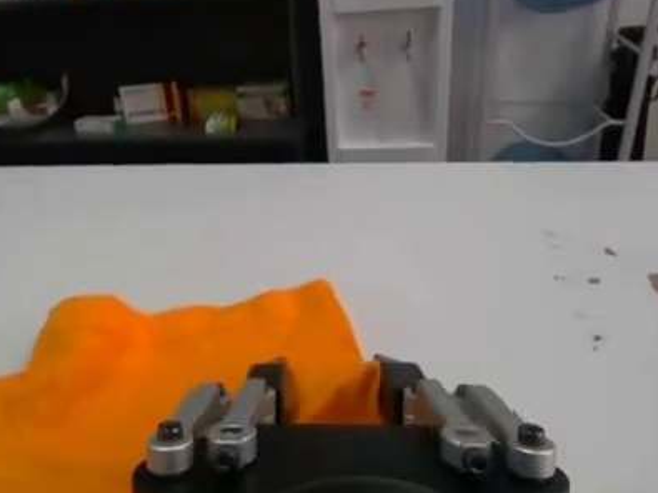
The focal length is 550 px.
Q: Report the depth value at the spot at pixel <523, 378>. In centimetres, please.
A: 23.1 cm
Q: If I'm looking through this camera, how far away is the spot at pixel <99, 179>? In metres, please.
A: 0.441 m
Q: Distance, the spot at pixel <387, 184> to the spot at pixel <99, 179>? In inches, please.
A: 9.2 in
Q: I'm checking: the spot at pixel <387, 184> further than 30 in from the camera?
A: No
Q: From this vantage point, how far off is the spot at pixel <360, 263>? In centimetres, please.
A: 31.2 cm
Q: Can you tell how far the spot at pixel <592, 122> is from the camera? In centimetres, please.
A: 160.8 cm
